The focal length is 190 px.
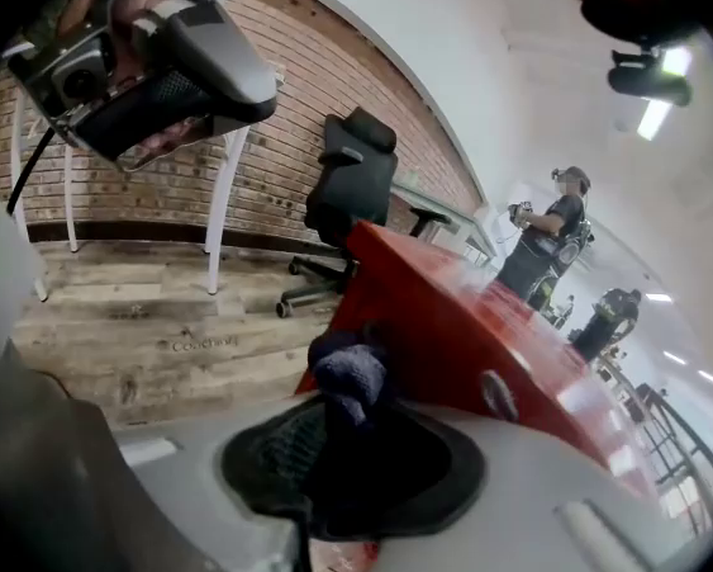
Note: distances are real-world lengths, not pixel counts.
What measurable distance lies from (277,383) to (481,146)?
2576 millimetres

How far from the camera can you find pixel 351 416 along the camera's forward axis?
0.271 ft

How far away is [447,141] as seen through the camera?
4.829 ft

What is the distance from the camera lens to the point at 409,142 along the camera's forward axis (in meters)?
1.29

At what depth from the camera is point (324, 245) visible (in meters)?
1.49

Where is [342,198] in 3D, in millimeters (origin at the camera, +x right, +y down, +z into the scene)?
(-73, -458, 956)

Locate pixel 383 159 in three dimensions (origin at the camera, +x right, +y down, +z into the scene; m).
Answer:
(0.161, -0.782, 1.059)

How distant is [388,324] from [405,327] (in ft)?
0.04

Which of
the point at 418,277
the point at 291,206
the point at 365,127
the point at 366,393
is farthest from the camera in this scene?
the point at 291,206

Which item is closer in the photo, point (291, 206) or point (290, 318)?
point (290, 318)

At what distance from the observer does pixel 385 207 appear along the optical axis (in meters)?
1.10

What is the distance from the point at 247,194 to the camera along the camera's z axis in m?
0.94

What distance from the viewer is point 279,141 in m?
0.86

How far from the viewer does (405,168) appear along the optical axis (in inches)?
56.57

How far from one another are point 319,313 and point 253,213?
721 millimetres

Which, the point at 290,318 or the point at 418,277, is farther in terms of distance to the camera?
the point at 290,318

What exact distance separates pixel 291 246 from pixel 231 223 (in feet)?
1.43

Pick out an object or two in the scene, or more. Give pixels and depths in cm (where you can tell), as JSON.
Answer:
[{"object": "dark blue cloth", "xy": [347, 369], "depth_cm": 9.1}, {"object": "brick wall", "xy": [180, 164]}]
